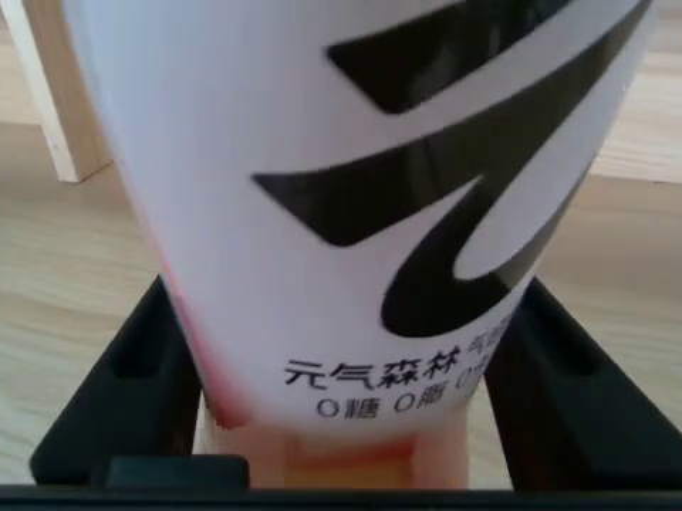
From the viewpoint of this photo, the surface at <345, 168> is 5 cm away.
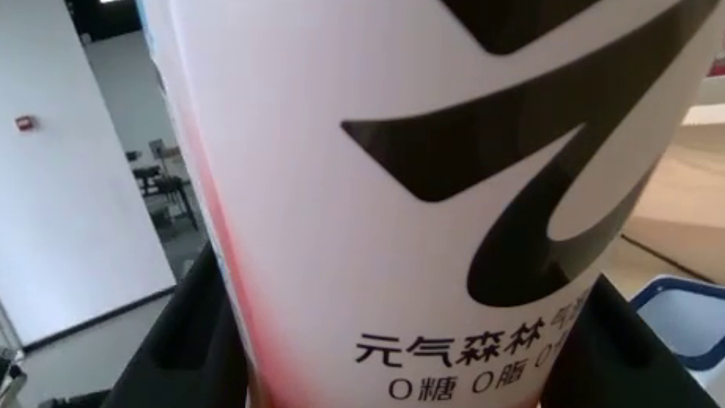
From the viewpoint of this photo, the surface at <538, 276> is 6 cm away.
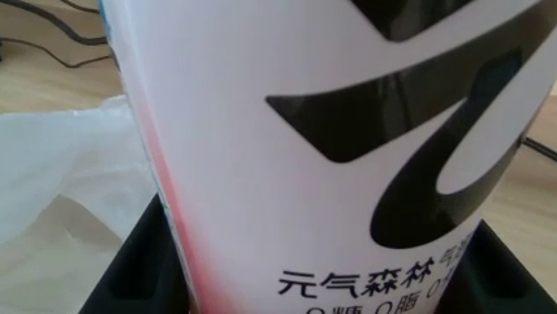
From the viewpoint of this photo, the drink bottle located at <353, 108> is 5 cm away.
